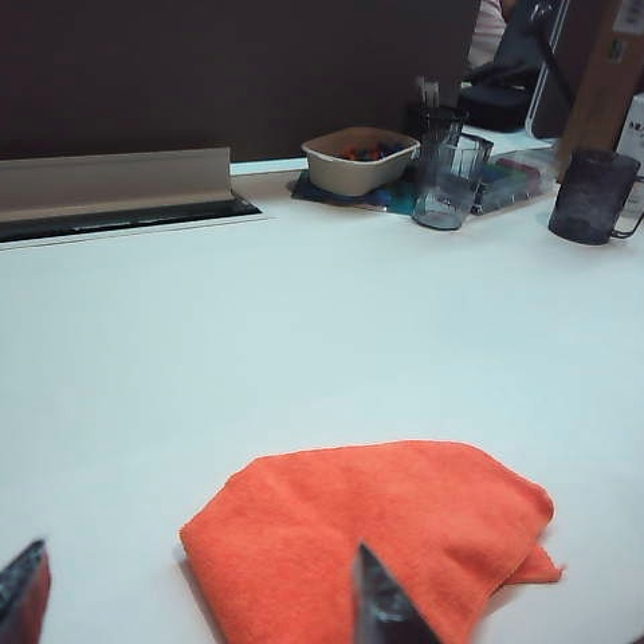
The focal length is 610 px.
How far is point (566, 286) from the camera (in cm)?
63.5
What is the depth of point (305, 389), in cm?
45.0
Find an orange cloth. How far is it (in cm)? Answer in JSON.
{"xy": [381, 535], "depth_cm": 31.4}
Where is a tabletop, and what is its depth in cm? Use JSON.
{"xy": [220, 336], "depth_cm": 50.4}
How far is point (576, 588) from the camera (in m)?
0.32
